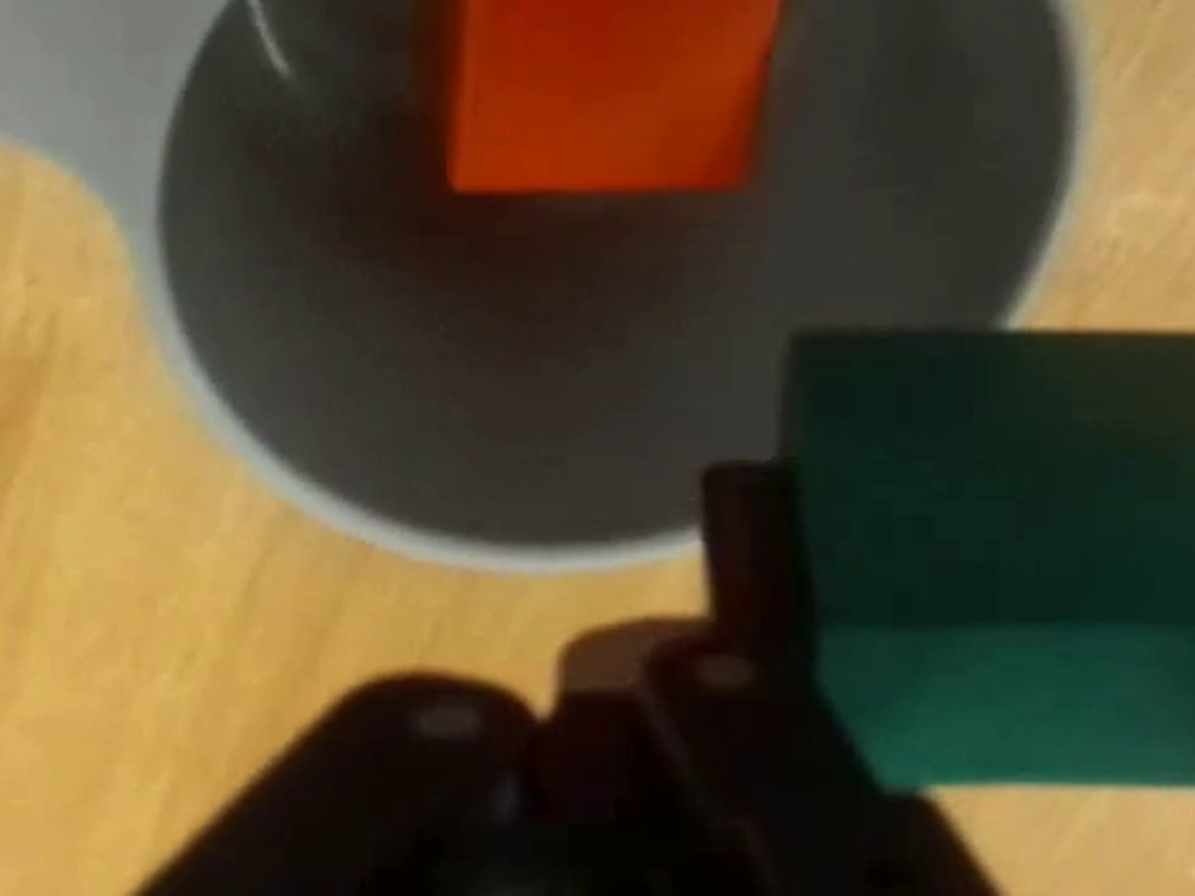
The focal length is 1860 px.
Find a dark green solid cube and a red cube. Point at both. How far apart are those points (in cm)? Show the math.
Dark green solid cube: at (1044, 486), depth ≈ 14.5 cm
Red cube: at (612, 54), depth ≈ 18.1 cm
Gap across the image ≈ 5.3 cm
Depth gap = 18.1 - 14.5 = 3.6 cm
Total distance = sqrt(gap across the image^2 + depth gap^2) = sqrt(5.3^2 + 3.6^2) = 6.4 cm
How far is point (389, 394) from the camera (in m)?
0.19
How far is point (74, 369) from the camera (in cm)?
23.3
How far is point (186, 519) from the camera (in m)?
0.25
